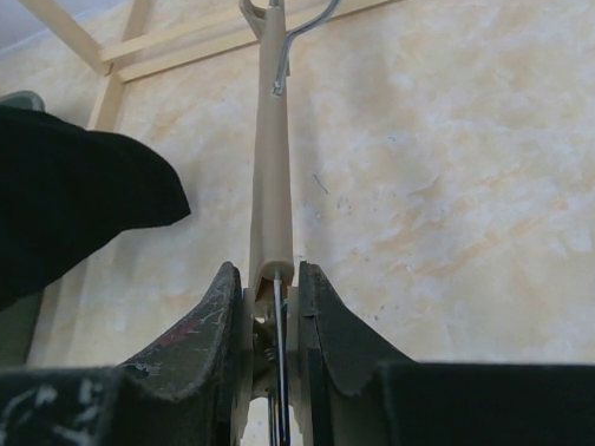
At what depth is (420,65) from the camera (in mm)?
417

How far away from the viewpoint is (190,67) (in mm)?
546

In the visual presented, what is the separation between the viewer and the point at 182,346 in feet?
0.28

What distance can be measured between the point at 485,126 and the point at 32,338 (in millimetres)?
430

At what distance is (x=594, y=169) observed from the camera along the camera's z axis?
32.4 centimetres

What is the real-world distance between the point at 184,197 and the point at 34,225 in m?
0.14

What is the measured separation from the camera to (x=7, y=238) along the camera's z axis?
0.31 metres

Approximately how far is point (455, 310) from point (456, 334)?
0.01 m

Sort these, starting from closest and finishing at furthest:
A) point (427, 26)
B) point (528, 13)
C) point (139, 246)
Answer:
point (528, 13), point (427, 26), point (139, 246)

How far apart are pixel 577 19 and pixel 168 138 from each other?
37.3 cm

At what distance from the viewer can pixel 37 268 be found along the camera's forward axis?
0.33 m

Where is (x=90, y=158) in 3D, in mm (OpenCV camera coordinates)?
(-146, -45, 355)

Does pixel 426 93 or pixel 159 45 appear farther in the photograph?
pixel 159 45

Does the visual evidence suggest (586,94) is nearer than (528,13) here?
Yes

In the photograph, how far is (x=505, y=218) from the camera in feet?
1.10

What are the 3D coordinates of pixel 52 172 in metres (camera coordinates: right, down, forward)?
(-0.163, -0.033, 0.335)

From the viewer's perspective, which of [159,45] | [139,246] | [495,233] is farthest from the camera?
[159,45]

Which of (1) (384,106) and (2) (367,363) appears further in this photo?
(1) (384,106)

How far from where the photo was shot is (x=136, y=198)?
38.8 cm

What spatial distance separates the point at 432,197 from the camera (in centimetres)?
36.2

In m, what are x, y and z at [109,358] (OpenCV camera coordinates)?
(-0.156, 0.111, 0.422)

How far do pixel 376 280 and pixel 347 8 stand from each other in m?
0.27

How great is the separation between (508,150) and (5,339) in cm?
42.9
